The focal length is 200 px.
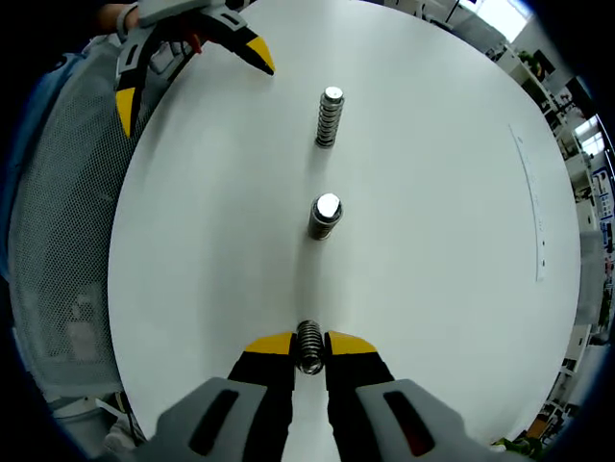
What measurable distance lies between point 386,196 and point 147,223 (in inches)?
8.72

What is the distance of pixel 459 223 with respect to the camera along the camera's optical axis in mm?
159

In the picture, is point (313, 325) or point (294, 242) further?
point (294, 242)

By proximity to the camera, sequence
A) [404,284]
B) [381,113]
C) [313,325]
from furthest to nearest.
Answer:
[381,113] → [404,284] → [313,325]

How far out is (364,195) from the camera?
158 mm

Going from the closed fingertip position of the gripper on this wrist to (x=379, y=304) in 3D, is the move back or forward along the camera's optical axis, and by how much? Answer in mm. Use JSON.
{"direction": "forward", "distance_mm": 21}

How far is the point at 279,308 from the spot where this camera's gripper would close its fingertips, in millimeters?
35

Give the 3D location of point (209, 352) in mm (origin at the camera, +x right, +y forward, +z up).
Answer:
(-86, 135, -97)

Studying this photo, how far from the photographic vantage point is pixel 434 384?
136mm

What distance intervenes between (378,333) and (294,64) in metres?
0.302

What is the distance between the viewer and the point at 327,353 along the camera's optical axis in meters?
0.089

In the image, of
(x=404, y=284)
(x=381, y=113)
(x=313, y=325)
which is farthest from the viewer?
(x=381, y=113)

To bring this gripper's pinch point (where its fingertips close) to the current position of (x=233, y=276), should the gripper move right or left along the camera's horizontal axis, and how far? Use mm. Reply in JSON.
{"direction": "left", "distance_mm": 64}

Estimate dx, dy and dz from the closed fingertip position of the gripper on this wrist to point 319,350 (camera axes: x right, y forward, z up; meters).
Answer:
(0.000, -0.033, 0.004)

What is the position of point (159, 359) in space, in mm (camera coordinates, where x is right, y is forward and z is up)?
(-149, 129, -119)

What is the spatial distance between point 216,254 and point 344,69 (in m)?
0.248

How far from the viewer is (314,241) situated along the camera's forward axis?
0.496 ft

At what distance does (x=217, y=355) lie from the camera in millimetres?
135

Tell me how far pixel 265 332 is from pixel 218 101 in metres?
0.234

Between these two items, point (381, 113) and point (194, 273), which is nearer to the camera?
point (194, 273)

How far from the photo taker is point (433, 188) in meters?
0.162

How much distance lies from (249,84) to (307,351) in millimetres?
254

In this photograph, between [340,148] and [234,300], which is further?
[340,148]

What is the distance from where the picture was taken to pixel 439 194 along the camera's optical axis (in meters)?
0.161

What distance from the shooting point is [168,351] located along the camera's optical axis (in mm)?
132

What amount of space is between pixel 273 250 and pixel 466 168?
0.221m

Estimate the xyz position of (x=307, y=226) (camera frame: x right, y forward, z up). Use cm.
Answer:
(-0.2, 15.2, 0.9)
